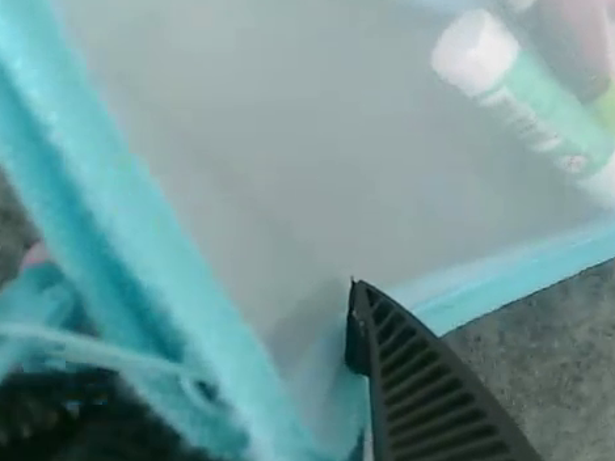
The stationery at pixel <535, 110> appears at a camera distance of 17.1 centimeters.
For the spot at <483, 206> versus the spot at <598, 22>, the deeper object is the spot at <598, 22>.
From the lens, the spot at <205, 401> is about 8.4 centimeters away.
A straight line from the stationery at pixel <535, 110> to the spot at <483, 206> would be 3.3 centimeters long.
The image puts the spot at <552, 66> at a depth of 20.0 centimeters.
